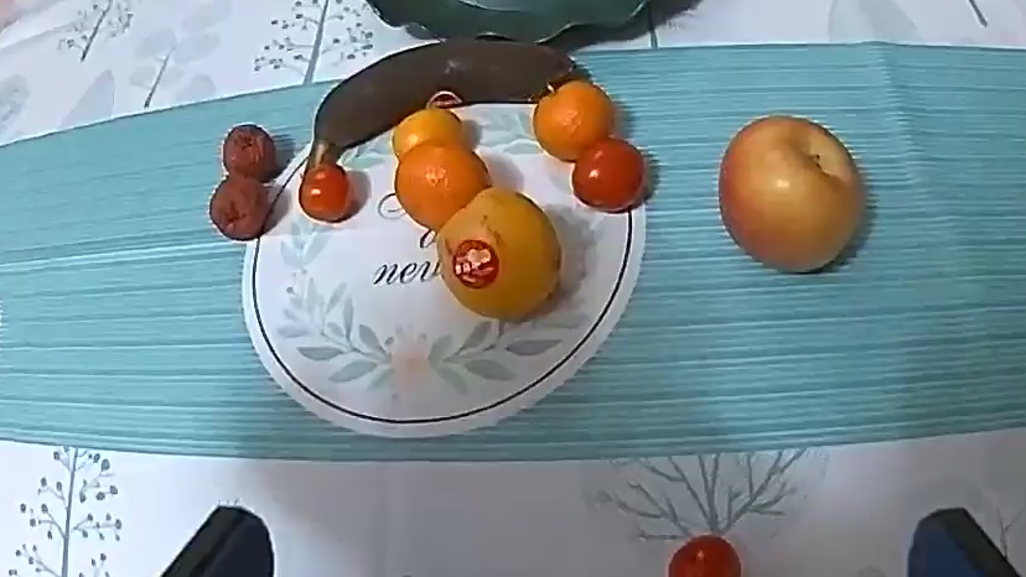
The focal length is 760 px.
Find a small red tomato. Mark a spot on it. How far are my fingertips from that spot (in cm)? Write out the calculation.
Where the fingertips would meet: at (597, 503), depth ~ 12.9 cm
Small red tomato: at (612, 164), depth ~ 33.8 cm
Ahead = object depth - fingertip depth = 33.8 - 12.9 = 20.9 cm
Right of the fingertips ~ 0.9 cm
Down from the fingertips ~ -9.5 cm
Distance = sqrt(ahead**2 + right**2 + down**2) = sqrt(20.9**2 + 0.9**2 + (-9.5)**2) = 23.0 cm
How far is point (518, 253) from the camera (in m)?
0.299
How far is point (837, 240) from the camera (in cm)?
29.9
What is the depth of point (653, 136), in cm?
37.6
